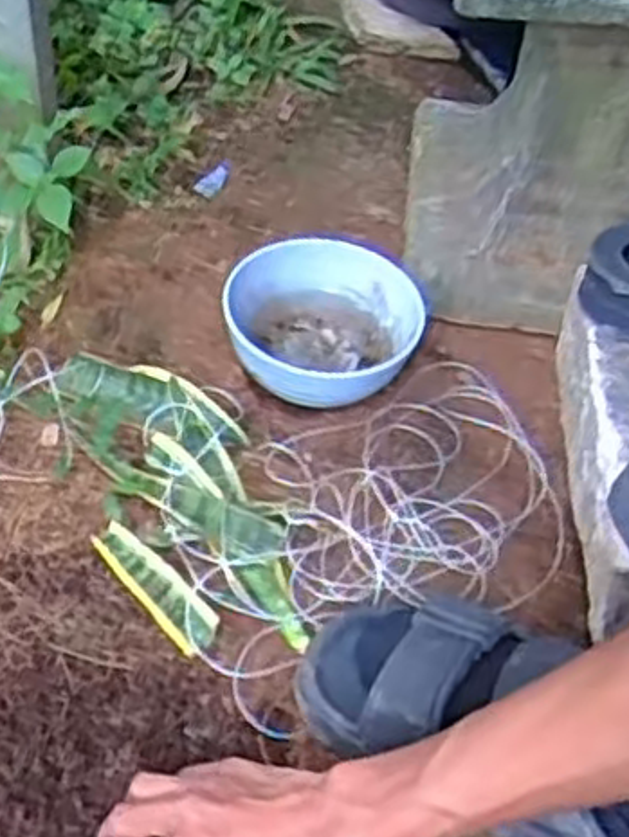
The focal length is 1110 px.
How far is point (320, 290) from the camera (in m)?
0.81
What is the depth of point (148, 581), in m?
0.72
